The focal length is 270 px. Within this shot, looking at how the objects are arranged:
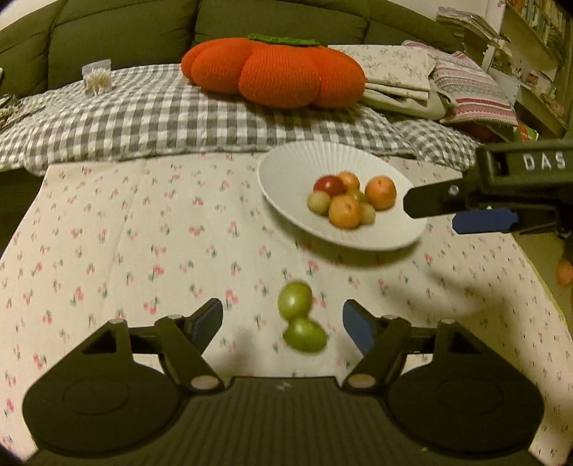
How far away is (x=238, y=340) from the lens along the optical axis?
199mm

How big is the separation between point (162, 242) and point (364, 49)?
0.75m

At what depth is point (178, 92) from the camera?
38.9 centimetres

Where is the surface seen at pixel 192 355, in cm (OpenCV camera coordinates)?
(-2.8, 3.5, 7.3)

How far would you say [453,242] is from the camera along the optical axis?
0.32 meters

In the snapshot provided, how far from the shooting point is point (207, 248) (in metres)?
0.26

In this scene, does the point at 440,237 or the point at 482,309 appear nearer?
the point at 482,309

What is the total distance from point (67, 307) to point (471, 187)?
319 mm

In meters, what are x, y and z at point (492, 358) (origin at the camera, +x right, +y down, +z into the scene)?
(0.064, 0.036, 0.056)

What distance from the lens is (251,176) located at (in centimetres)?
35.1

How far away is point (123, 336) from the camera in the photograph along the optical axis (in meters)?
0.07

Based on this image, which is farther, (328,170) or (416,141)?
(416,141)

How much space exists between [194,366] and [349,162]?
35.6 cm

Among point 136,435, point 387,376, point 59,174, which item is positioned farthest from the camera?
point 59,174

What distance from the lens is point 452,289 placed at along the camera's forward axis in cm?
26.0

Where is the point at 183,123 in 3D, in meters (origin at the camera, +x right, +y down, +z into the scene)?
(-0.150, -0.177, 0.355)

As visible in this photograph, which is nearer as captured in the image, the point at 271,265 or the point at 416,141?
the point at 271,265

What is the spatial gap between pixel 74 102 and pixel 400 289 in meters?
0.66

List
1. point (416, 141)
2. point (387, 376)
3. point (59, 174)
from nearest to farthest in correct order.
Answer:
point (387, 376), point (59, 174), point (416, 141)

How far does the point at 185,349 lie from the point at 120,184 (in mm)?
320

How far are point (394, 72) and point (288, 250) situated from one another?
58.4 centimetres

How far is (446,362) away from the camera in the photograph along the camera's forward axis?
0.06m

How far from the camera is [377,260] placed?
0.907 feet
